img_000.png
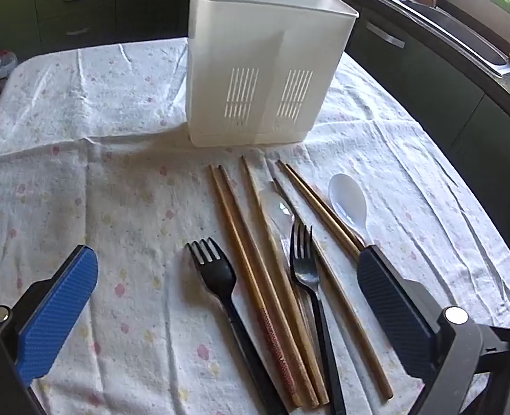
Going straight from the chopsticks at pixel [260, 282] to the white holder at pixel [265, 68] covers 178 mm.
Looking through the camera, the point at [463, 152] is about 625 mm away.
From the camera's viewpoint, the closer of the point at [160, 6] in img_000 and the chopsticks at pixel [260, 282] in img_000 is the chopsticks at pixel [260, 282] in img_000.
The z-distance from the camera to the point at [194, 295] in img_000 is 226 mm.
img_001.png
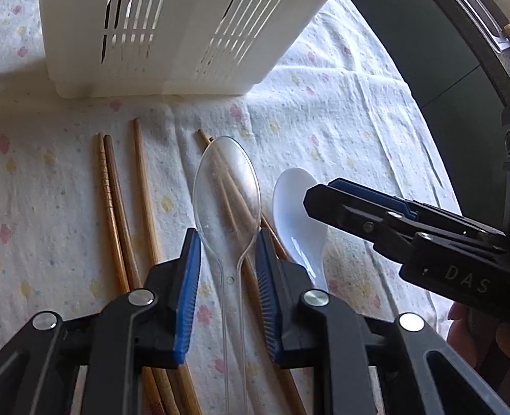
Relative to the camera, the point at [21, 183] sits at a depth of 130 mm.
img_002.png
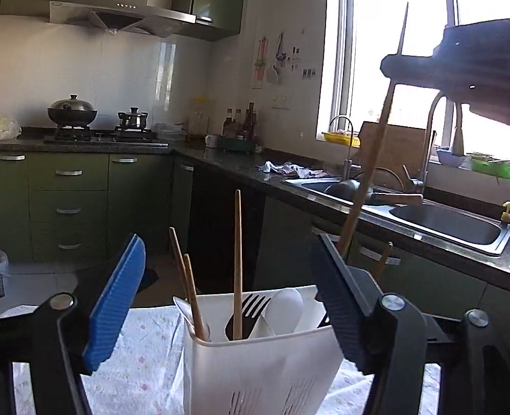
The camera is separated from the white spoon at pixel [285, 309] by 272 mm.
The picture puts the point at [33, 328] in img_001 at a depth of 63 mm.
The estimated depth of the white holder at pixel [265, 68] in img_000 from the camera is 250 mm.
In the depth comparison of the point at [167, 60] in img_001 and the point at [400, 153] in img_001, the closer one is the point at [167, 60] in img_001.
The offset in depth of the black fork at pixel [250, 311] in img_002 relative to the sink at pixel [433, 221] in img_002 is -774 mm.
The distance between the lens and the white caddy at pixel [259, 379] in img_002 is 227 mm.
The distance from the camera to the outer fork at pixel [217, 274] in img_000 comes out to 231 mm.
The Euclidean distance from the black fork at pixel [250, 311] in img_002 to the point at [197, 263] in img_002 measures 1441 mm.
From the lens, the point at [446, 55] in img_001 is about 469 mm away.
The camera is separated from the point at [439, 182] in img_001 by 291 mm.
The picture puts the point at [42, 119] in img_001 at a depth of 142 mm.
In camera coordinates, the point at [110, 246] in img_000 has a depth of 231 mm.
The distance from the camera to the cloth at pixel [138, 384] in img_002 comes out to 310 mm.
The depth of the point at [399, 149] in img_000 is 384 mm.
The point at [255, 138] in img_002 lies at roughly 2038 mm from the camera.
